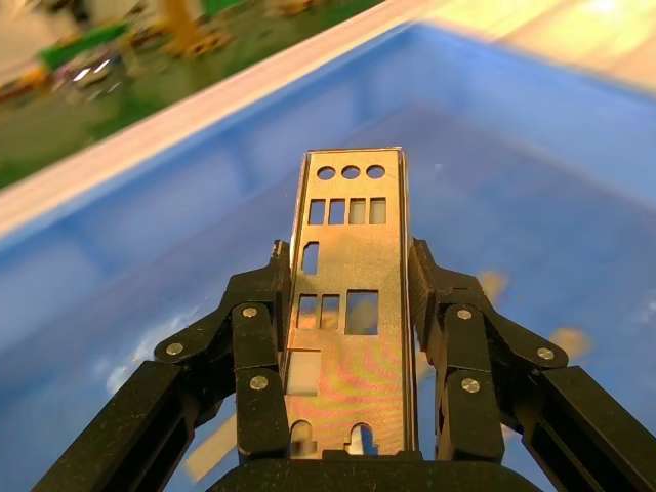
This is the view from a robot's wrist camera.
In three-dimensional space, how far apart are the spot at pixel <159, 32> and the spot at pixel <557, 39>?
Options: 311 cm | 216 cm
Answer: 216 cm
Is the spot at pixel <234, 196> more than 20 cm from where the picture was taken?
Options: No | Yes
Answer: Yes
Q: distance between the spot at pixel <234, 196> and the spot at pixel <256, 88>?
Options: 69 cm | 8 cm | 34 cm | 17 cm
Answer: 17 cm
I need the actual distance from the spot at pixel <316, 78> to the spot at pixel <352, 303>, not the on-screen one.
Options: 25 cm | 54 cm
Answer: 25 cm
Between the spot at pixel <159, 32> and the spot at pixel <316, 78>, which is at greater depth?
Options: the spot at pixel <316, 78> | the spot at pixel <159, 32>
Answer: the spot at pixel <159, 32>
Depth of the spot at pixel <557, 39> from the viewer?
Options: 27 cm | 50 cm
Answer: 50 cm
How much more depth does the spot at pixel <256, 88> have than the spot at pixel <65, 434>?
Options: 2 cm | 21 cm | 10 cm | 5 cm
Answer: 21 cm
